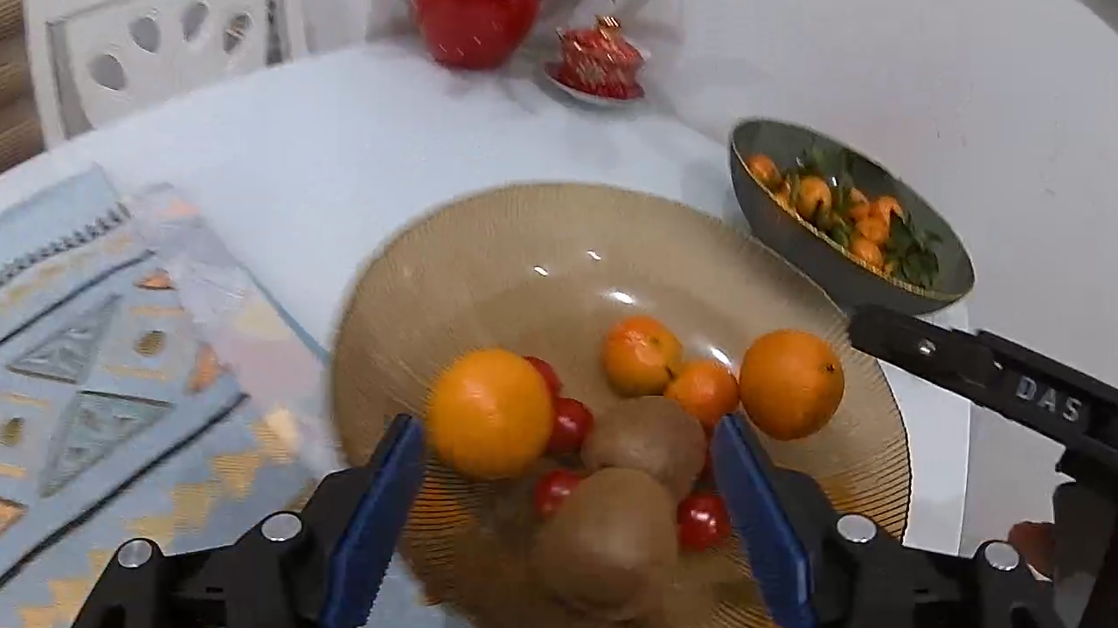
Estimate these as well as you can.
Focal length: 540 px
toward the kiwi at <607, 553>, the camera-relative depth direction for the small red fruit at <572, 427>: closer
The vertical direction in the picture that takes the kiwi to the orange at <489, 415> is up.
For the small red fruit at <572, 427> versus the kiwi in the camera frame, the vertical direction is up.
